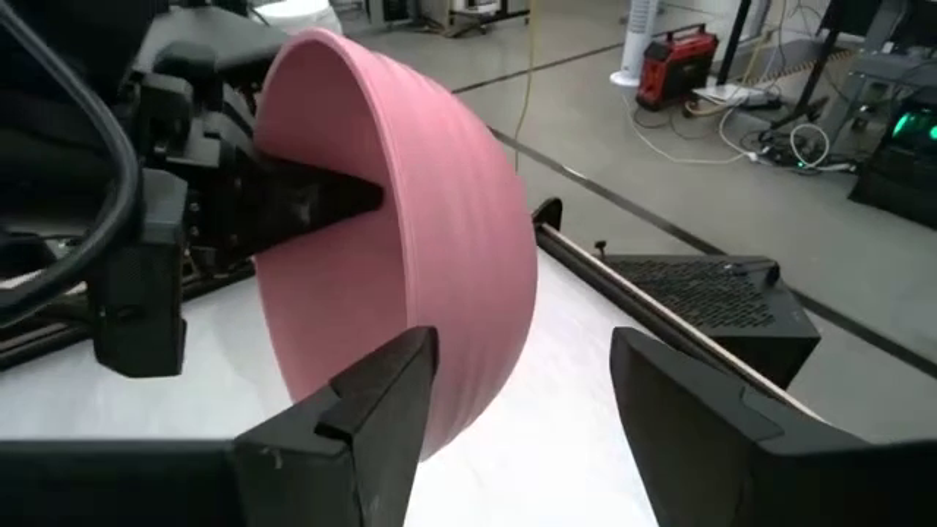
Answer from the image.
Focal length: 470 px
What's the move from fingertips to the pink bowl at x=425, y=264, per gripper axis? Report lengths in cm.
Left: 2.3 centimetres, up: 1.5 centimetres and forward: 1.3 centimetres.
